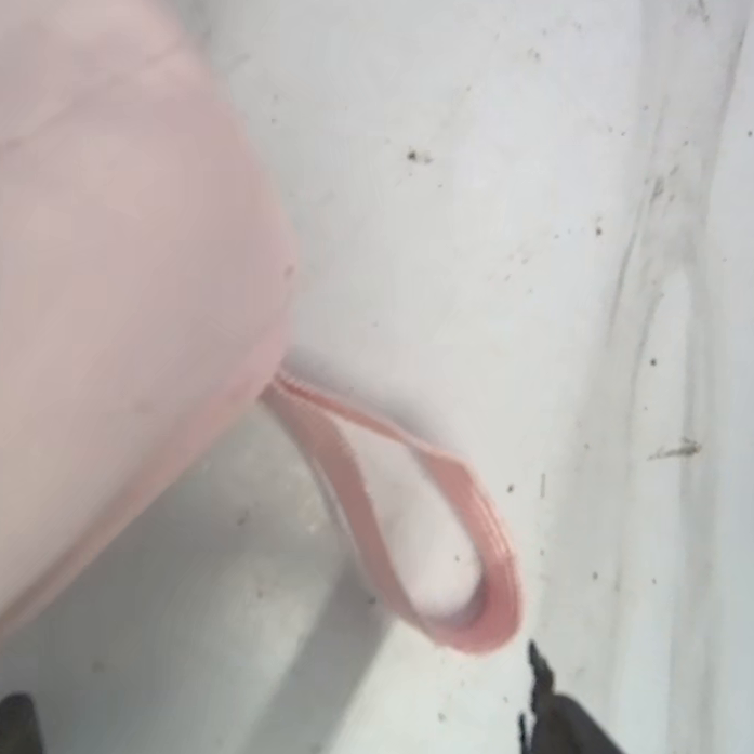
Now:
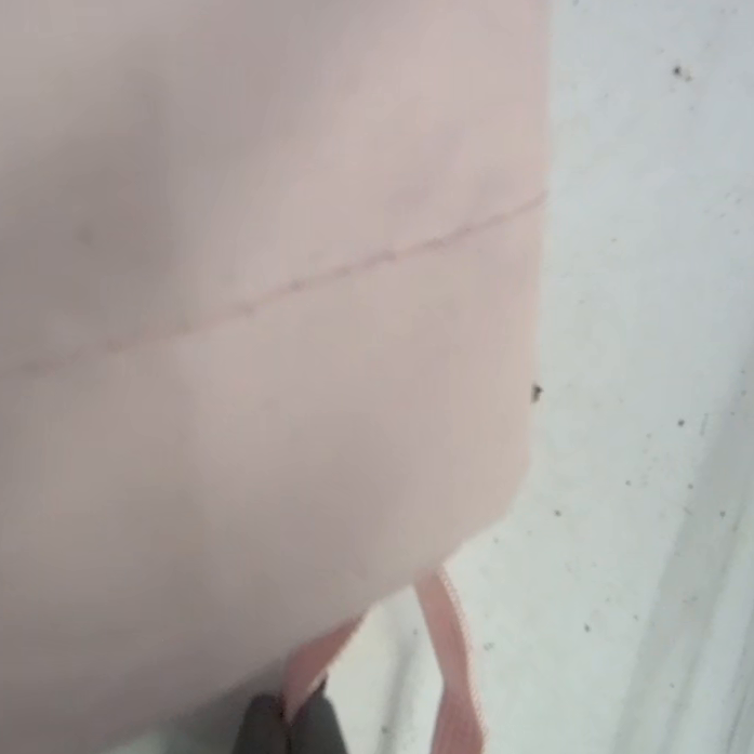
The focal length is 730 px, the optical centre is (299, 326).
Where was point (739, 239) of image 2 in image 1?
[536, 297]
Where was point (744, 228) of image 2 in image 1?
[541, 285]
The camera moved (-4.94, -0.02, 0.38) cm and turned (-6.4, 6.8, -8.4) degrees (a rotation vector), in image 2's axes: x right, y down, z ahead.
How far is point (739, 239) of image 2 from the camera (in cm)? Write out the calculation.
Same point in image 1: (536, 297)
Lens distortion: small
Without the rotation = (536, 297) rotated by (6.4, -6.8, 8.4) degrees = (453, 245)
Disparity in x = 453 - 739 = -286 px
Pixels from centre = 453 - 299 = 154 px
Depth = (focal length * move right - pixels from centre * move ahead) / disparity = (730 * (-4.94) - 154 * 0.38) / (-286) = (-3606.2 - 58.52) / (-286) = -3664.72 / (-286) = 12.8 cm
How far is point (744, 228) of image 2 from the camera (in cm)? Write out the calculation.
Same point in image 1: (541, 285)
Lens distortion: small
Without the rotation = (541, 285) rotated by (6.4, -6.8, 8.4) degrees = (459, 234)
Disparity in x = 459 - 744 = -285 px
Pixels from centre = 459 - 299 = 160 px
Depth = (focal length * move right - pixels from centre * move ahead) / disparity = (730 * (-4.94) - 160 * 0.38) / (-285) = (-3606.2 - 60.8) / (-285) = -3667 / (-285) = 12.9 cm
